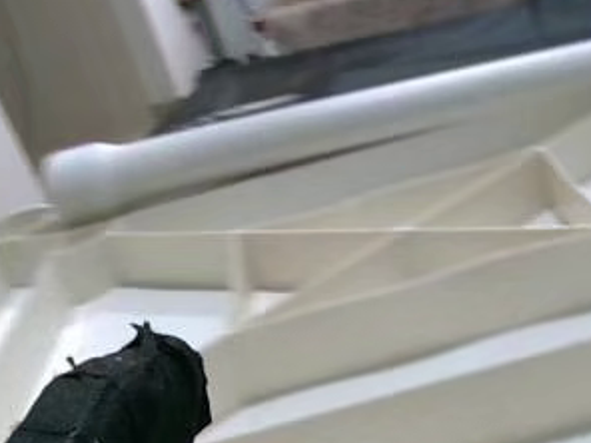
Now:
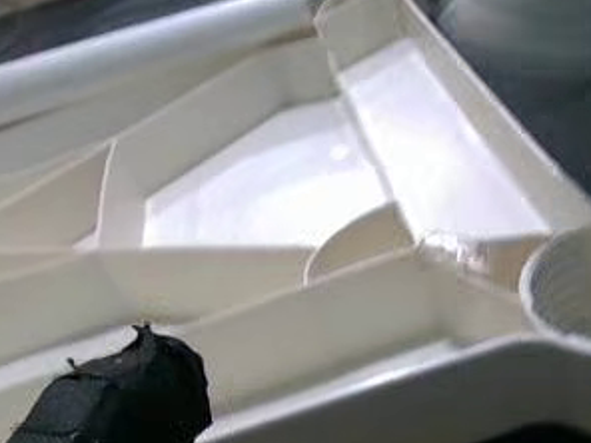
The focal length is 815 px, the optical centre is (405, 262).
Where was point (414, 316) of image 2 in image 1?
out of view
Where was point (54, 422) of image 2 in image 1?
on the gripper
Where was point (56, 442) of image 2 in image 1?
on the gripper
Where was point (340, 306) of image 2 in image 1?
out of view
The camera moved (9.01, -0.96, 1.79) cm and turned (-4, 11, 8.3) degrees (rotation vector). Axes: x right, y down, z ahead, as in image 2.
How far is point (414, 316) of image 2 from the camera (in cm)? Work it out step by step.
In image 1: out of view, so can't triangulate
Depth: about 23.1 cm
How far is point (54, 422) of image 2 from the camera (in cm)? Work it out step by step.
In image 1: it moves with the camera, so can't triangulate
Depth: about 7.5 cm
